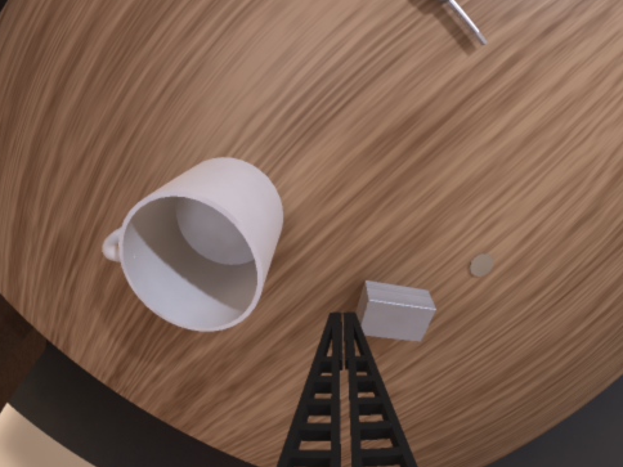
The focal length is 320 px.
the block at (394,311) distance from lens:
0.242 m
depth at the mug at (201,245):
0.255 m
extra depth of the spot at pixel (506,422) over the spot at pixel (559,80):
0.185 m
